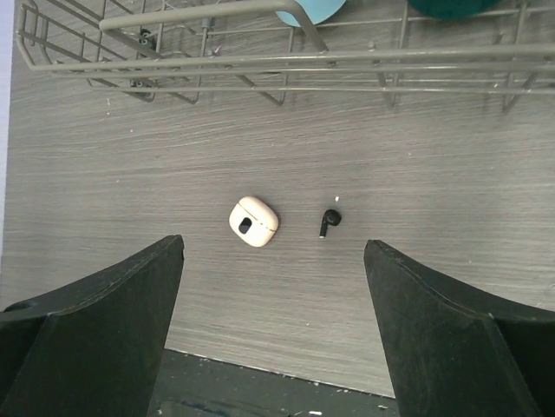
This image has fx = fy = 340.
To get the black earbud at (332, 217) closer to the gripper, should someone slide it left or right in the camera image?
left
Compared with the spot now at the image centre, does the rack at (444, 69) slip out of the picture later or earlier when the camera turns right?
later
